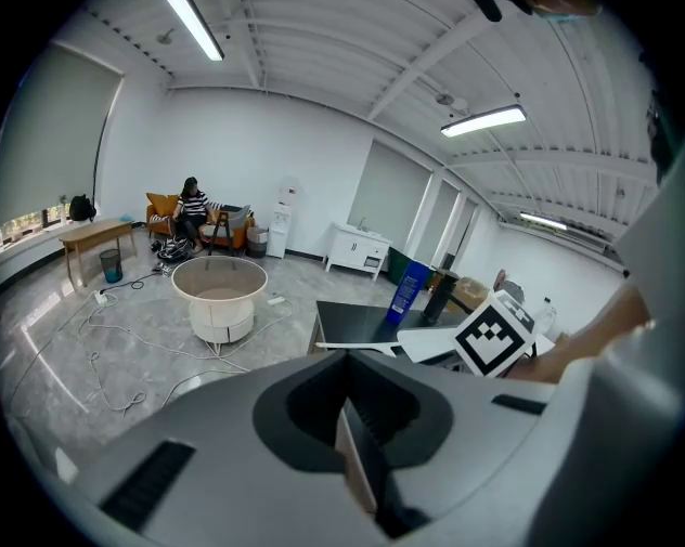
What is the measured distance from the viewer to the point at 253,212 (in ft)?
7.775

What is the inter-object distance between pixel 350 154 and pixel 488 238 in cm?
447.0

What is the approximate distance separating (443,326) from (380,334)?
26.7cm

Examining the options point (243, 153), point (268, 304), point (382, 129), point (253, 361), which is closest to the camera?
point (253, 361)

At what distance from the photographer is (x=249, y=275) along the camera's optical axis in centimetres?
115.3

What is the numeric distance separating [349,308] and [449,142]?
131.71 inches

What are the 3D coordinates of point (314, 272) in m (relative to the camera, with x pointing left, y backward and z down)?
(0.418, -2.445, -0.016)

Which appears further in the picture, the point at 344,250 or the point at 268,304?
the point at 344,250

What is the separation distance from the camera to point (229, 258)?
43.10 inches

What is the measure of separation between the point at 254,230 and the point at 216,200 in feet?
3.087

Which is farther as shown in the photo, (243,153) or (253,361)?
(243,153)

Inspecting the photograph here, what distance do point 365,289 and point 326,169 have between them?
2.023 meters

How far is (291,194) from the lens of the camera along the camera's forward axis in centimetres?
221.5

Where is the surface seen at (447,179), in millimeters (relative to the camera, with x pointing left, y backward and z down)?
(-2239, -2854, -2028)

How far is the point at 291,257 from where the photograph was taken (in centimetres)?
268.7

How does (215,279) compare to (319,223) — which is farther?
(319,223)

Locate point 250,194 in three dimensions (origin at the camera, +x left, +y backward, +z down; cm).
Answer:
(145.3, -224.6, -125.4)

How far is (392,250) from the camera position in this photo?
2921mm

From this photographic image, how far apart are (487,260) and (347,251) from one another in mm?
4706

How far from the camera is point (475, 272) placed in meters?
4.153

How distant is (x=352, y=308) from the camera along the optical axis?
0.429m

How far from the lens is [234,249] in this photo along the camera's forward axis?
202.9cm

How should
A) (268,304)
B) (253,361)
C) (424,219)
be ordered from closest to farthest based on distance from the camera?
(253,361), (268,304), (424,219)
